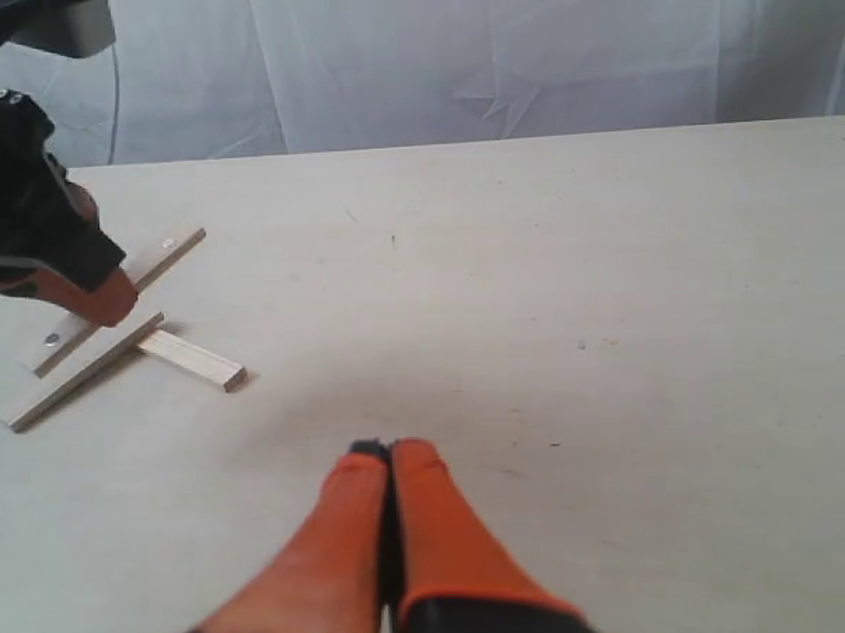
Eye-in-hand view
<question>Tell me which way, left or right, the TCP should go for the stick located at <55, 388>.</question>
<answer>Left.</answer>
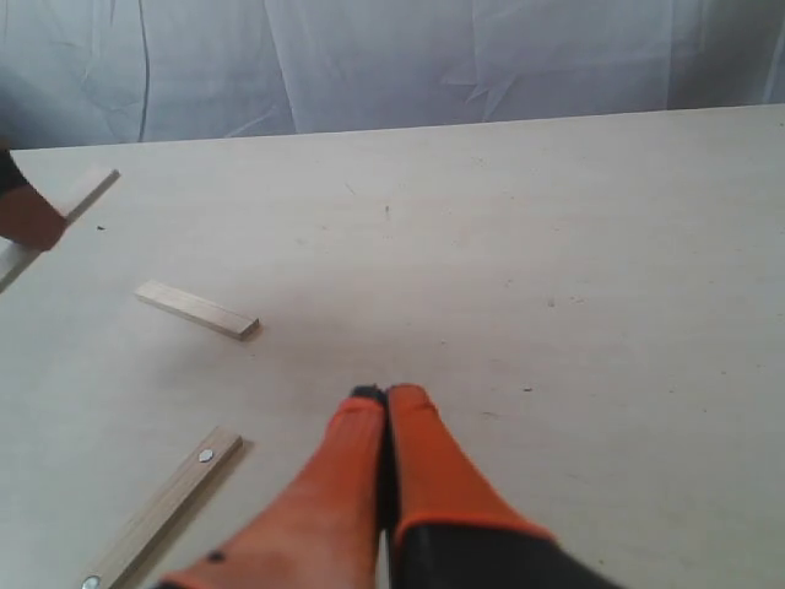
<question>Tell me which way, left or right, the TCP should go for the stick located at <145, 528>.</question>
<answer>Left.</answer>
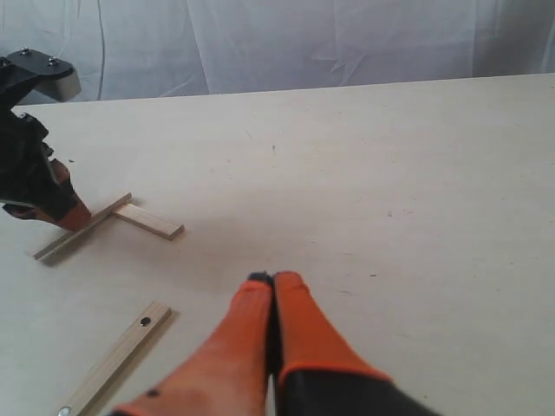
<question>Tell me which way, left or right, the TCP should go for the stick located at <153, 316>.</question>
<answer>Left.</answer>
